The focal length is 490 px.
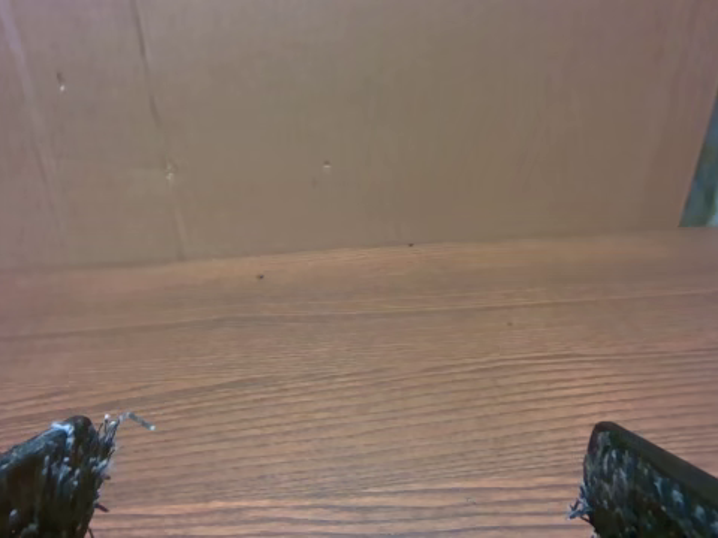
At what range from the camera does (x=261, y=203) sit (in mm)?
608

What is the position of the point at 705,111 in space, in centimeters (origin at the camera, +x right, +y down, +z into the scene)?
(42.0, -19.1, 58.8)

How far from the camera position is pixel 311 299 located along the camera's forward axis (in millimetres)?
522

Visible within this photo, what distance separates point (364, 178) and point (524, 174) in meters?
0.202

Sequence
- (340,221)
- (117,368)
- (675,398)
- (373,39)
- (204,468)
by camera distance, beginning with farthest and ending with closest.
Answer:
(340,221), (373,39), (117,368), (675,398), (204,468)

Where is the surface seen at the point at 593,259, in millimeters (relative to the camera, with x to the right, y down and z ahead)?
(279, -12, 580)

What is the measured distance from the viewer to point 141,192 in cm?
59.3

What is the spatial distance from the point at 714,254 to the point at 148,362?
0.637 meters

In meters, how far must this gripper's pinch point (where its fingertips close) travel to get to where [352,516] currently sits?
0.220

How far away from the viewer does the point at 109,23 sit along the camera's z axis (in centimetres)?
51.5

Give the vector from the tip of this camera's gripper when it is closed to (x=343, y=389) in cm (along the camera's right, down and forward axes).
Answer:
(-1.1, 6.2, 29.3)

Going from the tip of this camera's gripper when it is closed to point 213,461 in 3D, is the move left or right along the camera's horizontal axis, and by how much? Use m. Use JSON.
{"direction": "left", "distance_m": 0.097}

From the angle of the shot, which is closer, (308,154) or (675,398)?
(675,398)

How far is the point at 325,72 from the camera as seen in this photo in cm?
54.8

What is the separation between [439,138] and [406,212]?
0.330ft

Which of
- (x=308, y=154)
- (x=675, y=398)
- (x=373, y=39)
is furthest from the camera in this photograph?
(x=308, y=154)

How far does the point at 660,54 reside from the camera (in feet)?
1.826

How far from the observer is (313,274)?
574 millimetres

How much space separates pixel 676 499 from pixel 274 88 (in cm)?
55.8

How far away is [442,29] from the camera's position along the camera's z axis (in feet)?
1.755

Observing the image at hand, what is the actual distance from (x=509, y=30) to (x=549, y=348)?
354 millimetres

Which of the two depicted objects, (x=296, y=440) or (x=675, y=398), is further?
(x=675, y=398)

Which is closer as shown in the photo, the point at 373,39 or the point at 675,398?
the point at 675,398

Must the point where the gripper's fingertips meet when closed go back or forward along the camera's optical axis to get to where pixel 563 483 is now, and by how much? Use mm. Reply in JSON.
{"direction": "forward", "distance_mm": 205}

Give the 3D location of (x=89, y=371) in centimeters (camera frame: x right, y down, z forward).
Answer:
(-23.8, 9.0, 42.2)

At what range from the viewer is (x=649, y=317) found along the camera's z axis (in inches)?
18.18

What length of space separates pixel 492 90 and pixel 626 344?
31.8 centimetres
